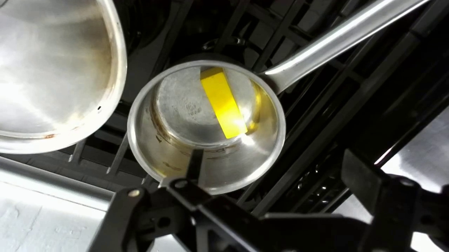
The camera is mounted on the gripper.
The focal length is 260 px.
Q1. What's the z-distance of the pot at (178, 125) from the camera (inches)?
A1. Depth: 12.9 inches.

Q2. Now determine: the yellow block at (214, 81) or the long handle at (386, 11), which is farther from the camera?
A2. It would be the yellow block.

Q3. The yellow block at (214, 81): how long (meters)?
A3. close to 0.086 meters

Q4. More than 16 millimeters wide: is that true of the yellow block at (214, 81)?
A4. Yes

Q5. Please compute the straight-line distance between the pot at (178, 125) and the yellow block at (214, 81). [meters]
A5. Roughly 0.084 meters.

